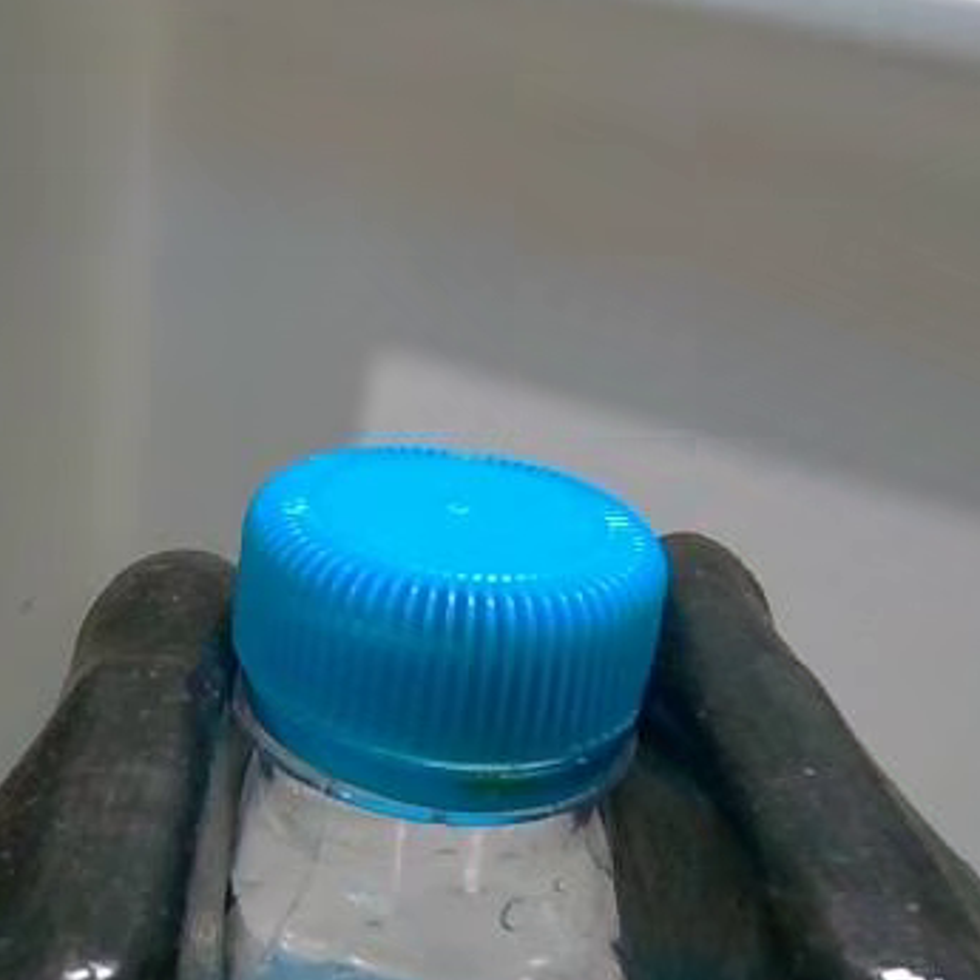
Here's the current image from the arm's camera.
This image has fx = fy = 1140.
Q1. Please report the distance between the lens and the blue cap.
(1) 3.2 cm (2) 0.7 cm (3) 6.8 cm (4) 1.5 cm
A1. 3

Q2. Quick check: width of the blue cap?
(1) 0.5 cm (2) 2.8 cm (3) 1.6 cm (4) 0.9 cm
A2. 2

